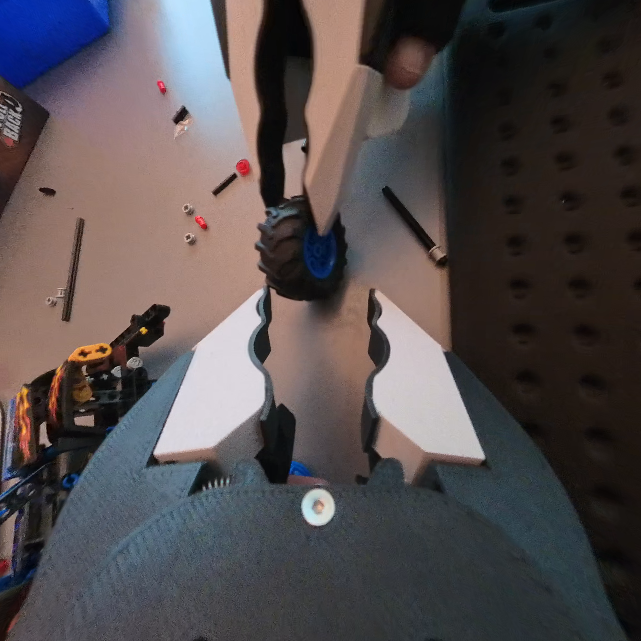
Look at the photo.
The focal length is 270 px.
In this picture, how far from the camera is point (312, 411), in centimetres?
Depth: 16.2 centimetres.
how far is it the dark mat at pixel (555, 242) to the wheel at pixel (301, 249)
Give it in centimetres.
My estimate is 12.0 centimetres.
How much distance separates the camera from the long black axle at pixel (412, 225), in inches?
It's roughly 6.4 inches from the lens.
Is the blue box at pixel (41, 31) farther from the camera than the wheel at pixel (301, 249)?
Yes.
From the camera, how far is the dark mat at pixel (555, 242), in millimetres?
About 127 millimetres.
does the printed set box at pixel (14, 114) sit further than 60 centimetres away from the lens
No.
